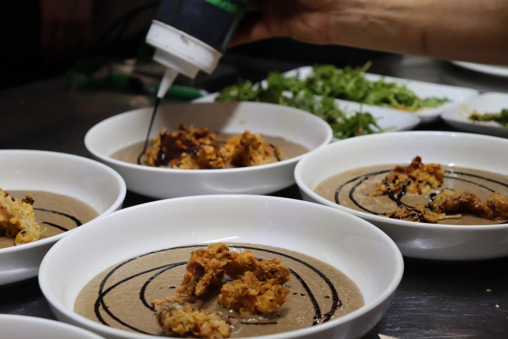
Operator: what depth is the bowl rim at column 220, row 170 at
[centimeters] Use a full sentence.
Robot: The camera sees the bowl rim at column 220, row 170 at a depth of 56.5 cm.
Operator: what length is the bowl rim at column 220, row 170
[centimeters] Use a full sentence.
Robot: The longest side of the bowl rim at column 220, row 170 is approximately 19.9 cm.
